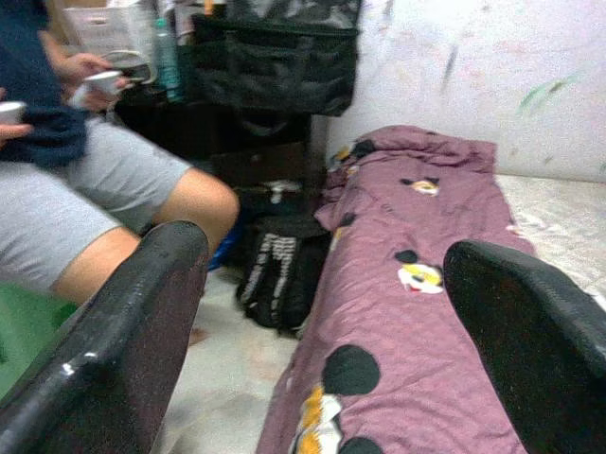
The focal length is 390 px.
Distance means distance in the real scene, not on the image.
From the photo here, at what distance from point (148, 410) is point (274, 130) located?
101.0cm

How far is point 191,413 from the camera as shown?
987 millimetres

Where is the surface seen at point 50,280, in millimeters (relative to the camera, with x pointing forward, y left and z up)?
(559, 369, -79)

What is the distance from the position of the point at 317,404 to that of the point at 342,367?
0.063m

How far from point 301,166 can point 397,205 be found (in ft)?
0.976

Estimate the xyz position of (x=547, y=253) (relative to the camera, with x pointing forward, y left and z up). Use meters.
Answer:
(0.904, -0.574, -0.065)

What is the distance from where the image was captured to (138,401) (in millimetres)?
64

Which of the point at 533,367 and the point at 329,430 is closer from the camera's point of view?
the point at 533,367

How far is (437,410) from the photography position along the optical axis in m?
0.494

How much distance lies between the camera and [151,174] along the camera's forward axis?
77.4 centimetres

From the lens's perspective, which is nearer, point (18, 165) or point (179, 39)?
point (18, 165)

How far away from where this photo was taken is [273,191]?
1.162 metres

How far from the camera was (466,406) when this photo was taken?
50.3 cm

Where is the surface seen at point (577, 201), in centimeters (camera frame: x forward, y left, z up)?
(118.7, -84.6, 7.6)

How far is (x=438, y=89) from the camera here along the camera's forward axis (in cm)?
129.6

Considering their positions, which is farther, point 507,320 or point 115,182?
point 115,182

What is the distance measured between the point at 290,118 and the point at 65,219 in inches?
24.43

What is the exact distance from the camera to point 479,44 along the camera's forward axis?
1.226 m

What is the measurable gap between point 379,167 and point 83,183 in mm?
851

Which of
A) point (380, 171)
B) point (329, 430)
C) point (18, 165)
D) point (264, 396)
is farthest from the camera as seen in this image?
point (380, 171)

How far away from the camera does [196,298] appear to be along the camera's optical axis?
0.316 ft

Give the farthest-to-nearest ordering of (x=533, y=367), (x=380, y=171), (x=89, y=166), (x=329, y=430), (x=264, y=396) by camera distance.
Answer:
(x=380, y=171) > (x=264, y=396) > (x=89, y=166) > (x=329, y=430) > (x=533, y=367)

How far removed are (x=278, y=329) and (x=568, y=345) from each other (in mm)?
1164
